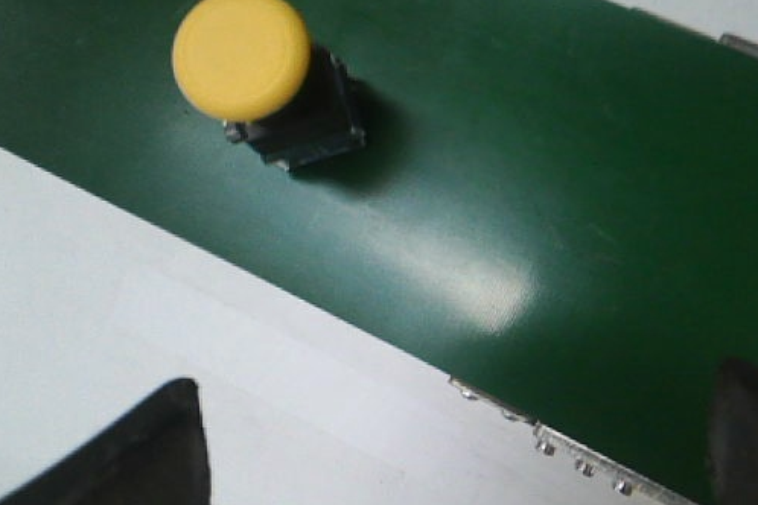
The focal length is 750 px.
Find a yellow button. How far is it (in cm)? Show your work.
Pixel: (239, 53)
Opposite edges: (172, 54), (309, 54)
Size in the image = 309 − 172 = 137 px
Actual size ≈ 3.8 cm
Depth = focal length × actual size ÷ size in the image = 750 × 3.8 ÷ 137 = 20.8 cm
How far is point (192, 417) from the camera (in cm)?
10.6
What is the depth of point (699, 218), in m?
0.253
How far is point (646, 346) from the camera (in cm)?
24.9
